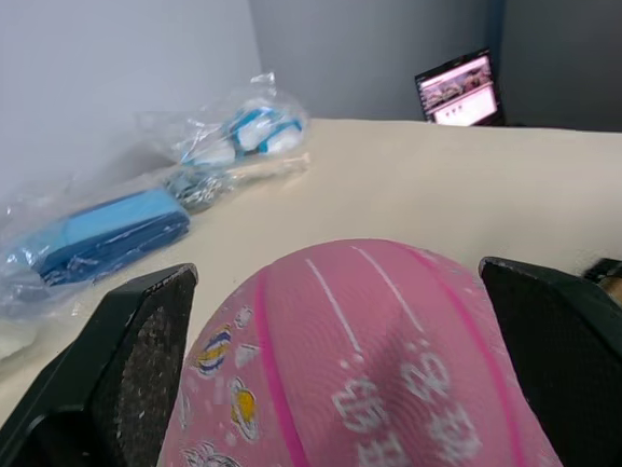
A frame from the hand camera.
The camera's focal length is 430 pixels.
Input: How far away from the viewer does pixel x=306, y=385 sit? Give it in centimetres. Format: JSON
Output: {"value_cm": 12.4}
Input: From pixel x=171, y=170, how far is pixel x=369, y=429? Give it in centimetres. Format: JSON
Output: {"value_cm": 55.9}
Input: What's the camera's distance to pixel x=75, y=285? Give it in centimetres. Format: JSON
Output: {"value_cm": 43.1}
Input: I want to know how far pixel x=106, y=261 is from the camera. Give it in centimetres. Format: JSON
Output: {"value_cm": 45.5}
